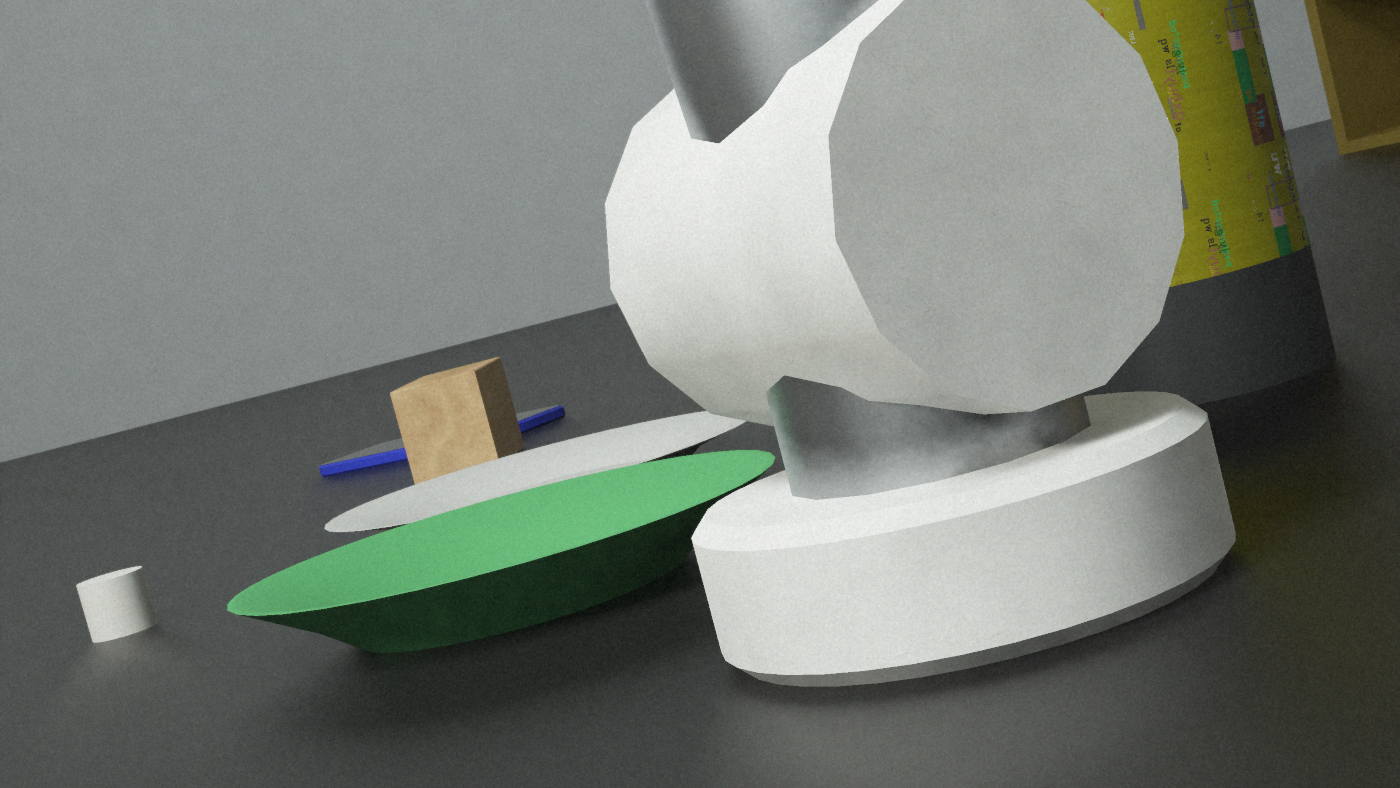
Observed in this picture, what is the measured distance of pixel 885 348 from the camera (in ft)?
1.267

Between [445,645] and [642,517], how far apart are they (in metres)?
0.111

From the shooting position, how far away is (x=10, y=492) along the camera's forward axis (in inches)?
88.61

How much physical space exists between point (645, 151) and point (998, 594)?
13.6 centimetres

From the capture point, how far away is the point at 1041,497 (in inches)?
15.30

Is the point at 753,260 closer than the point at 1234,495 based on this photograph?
Yes

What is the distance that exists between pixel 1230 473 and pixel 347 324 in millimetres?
3021

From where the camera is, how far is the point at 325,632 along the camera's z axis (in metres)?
0.576

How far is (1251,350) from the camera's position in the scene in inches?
25.55

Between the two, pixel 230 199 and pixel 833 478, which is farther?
pixel 230 199

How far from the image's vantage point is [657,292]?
17.52 inches

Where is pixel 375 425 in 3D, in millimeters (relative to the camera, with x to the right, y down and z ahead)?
(-281, 27, 1716)

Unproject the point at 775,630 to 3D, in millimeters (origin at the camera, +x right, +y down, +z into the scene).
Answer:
(16, 49, 411)

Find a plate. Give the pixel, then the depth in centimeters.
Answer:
[501, 545], 67.9 centimeters

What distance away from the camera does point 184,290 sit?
3458 mm

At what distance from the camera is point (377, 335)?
3.444 metres

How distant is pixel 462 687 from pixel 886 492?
14.6 cm

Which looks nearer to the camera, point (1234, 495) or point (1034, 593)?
point (1034, 593)

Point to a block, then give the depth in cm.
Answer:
(457, 419), 104.1 cm
